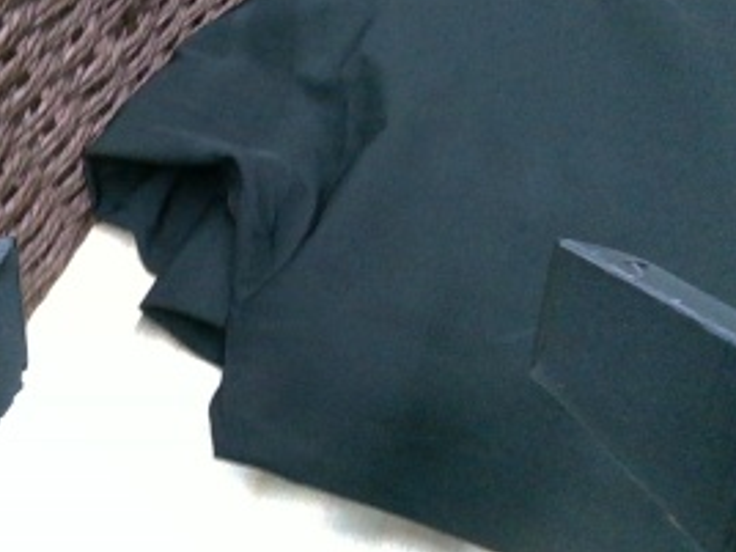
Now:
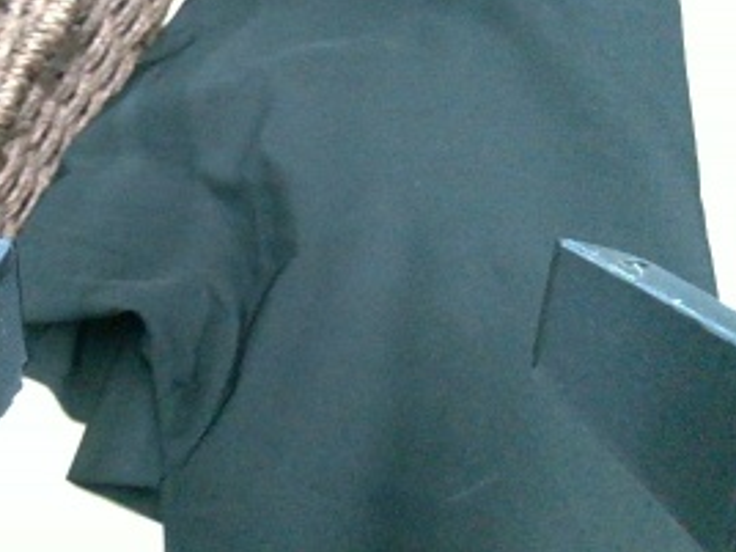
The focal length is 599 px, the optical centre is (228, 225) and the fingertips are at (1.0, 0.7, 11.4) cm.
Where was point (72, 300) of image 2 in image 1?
[176, 149]
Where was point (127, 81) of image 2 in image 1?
[240, 3]
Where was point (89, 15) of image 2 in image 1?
out of view
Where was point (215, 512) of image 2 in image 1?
[276, 332]
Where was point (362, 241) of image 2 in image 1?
[442, 136]
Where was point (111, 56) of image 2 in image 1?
out of view
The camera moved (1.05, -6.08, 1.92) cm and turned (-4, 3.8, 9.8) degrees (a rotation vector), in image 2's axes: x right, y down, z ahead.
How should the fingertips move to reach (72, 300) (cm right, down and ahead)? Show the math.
Match in image 1: (176, 149)
Lens distortion: small
With the camera's turn undone = (176, 149) rotated by (4, -3.8, -9.8) degrees = (119, 119)
Parallax in y = 119 - 300 = -181 px
Pixels from centre = 119 - 225 = -106 px
Depth = (focal length * move down - pixels from centre * move ahead) / parallax = (599 * (-6.08) - (-106) * 1.92) / (-181) = (-3641.92 - (-203.52)) / (-181) = -3438.4 / (-181) = 19.0 cm
Right of the camera = (x - centre x) * depth / focal length = (72 - 228) * 19.0 / 599 = -4.9 cm
Down from the camera = (y - centre y) * depth / focal length = (300 - 225) * 19.0 / 599 = 2.4 cm
Offset = (right, down, depth) - fingertips = (-4.9, 2.4, 19.0) - (1.0, 0.7, 11.4) = (-5.9, 1.7, 7.6) cm
If I closed now, would that point be between the fingertips? no
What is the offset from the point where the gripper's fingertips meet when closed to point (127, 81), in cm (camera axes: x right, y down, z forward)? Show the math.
Match in image 1: (240, 3)
Lens distortion: small
With the camera's turn undone = (240, 3) rotated by (4, -3.8, -9.8) degrees = (157, -42)
Parallax in y = -42 - 81 = -123 px
Pixels from centre = -42 - 225 = -267 px
Depth = (focal length * move down - pixels from centre * move ahead) / parallax = (599 * (-6.08) - (-267) * 1.92) / (-123) = (-3641.92 - (-512.64)) / (-123) = -3129.28 / (-123) = 25.4 cm
Right of the camera = (x - centre x) * depth / focal length = (127 - 228) * 25.4 / 599 = -4.3 cm
Down from the camera = (y - centre y) * depth / focal length = (81 - 225) * 25.4 / 599 = -6.1 cm
Offset = (right, down, depth) - fingertips = (-4.3, -6.1, 25.4) - (1.0, 0.7, 11.4) = (-5.3, -6.8, 14.0) cm
If I closed now, would that point be between the fingertips? no
